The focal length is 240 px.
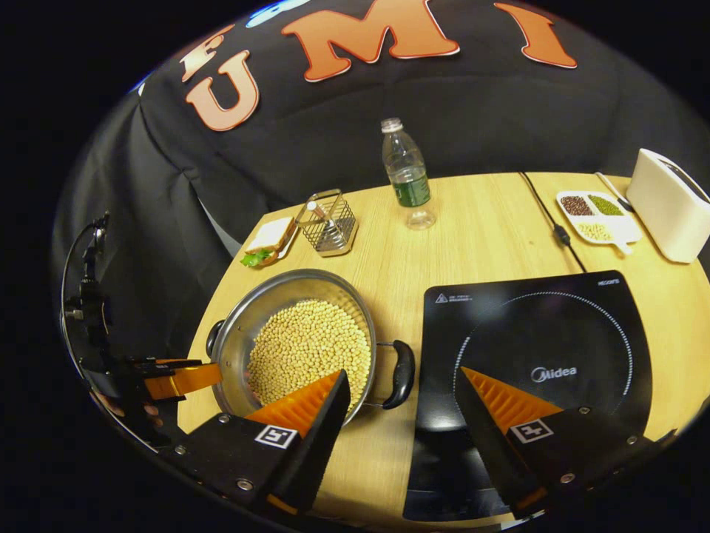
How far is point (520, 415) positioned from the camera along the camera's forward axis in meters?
0.060

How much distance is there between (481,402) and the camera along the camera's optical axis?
0.082 meters

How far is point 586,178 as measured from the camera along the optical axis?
1.063ft

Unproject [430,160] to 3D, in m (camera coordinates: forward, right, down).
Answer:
(0.491, 0.170, -0.291)

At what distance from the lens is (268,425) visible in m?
0.069

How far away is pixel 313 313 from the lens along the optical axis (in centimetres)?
33.3

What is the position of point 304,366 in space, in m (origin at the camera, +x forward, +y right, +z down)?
(0.288, -0.073, 0.149)

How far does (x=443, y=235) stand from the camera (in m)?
0.384

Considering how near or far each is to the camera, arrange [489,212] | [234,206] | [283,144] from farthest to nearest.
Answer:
[234,206], [283,144], [489,212]

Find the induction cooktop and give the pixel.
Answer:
(543, 348)

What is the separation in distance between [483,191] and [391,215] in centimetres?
20.8

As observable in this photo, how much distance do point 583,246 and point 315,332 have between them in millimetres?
449

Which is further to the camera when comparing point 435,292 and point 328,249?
point 328,249

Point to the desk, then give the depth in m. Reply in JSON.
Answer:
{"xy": [484, 229], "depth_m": 0.354}

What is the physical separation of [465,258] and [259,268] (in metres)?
0.475

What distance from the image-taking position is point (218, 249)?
3.006 feet

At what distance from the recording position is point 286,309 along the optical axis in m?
0.354

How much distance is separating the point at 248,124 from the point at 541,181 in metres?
0.728

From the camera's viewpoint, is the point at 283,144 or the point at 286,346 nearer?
the point at 286,346
